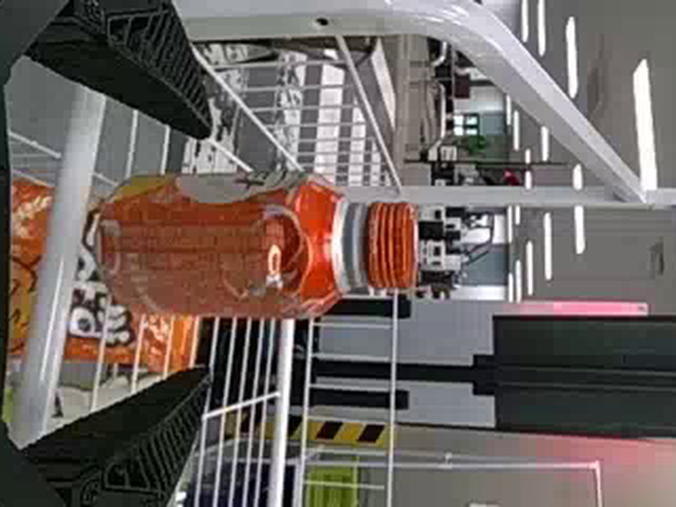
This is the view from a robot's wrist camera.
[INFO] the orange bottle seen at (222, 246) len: 0.129 m
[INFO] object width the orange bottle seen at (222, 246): 0.057 m
